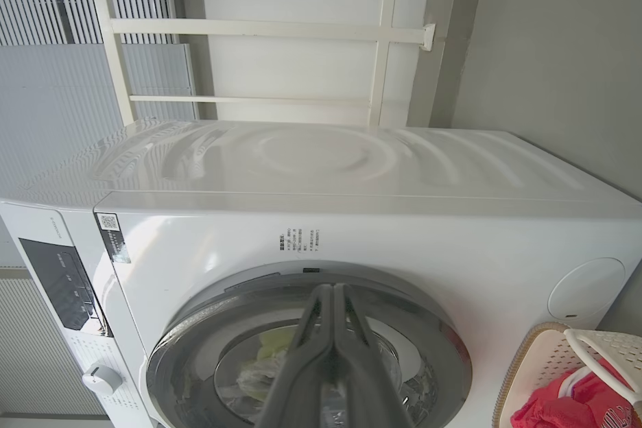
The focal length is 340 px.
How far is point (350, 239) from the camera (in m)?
0.366
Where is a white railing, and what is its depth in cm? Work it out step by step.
Pixel: (382, 33)
Edge pixels: (108, 60), (387, 60)
Size in the image = 387 − 108 = 279 px
Physical size ≈ 71.9 cm
Distance = focal length × physical size / size in the image = 340 × 71.9 / 279 = 87.6 cm
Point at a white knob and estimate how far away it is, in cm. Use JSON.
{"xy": [101, 380], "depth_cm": 49.0}
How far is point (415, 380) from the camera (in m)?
0.473
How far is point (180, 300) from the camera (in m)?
0.412
